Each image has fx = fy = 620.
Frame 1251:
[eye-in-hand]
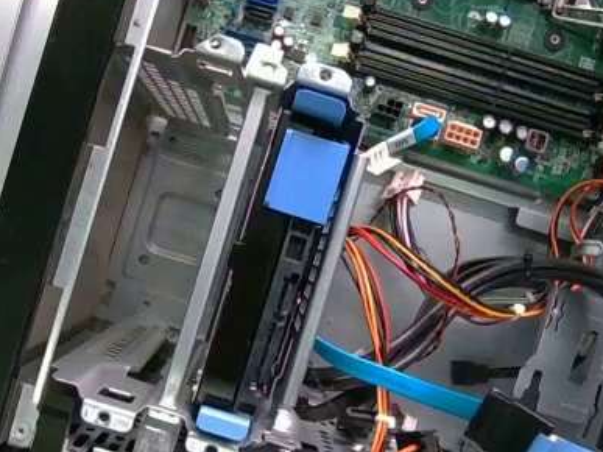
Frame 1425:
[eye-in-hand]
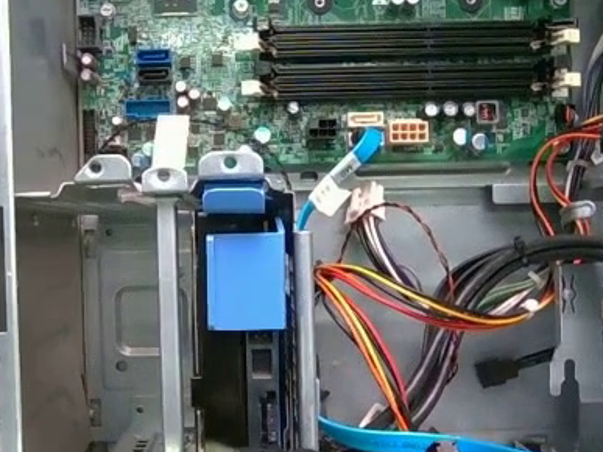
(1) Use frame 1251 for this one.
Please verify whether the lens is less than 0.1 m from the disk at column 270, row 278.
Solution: no
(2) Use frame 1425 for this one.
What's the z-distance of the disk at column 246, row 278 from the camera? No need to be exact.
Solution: 0.17 m
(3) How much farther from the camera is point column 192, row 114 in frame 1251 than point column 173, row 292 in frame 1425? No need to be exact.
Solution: 0.14 m
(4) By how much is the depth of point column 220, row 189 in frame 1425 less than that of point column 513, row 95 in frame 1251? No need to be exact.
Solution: 0.18 m
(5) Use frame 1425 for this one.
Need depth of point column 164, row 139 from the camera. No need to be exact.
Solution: 0.24 m
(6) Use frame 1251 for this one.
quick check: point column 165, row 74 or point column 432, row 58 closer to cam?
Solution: point column 165, row 74
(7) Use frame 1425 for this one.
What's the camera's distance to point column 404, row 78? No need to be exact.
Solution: 0.31 m
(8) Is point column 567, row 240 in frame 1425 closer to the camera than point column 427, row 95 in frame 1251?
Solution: yes
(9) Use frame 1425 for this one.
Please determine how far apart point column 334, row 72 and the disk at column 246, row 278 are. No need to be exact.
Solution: 0.17 m
